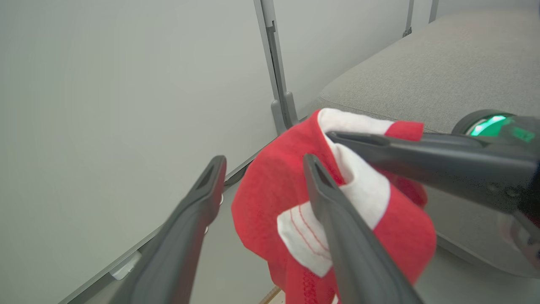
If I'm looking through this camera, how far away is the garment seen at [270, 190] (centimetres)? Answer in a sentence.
It's 12.8 cm away.
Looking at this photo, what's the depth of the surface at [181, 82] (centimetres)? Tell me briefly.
54.7 cm.
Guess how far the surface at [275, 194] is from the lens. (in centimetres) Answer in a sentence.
The surface at [275, 194] sits about 12.6 cm away.
